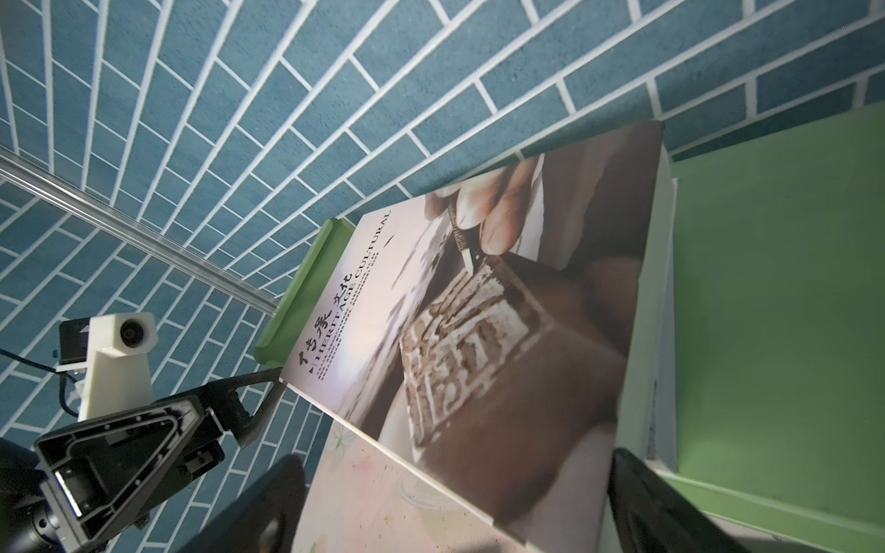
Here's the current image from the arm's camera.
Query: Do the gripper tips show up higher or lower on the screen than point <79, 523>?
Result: Higher.
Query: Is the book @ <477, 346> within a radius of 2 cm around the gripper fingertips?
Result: No.
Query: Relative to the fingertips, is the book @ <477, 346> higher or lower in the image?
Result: Higher.
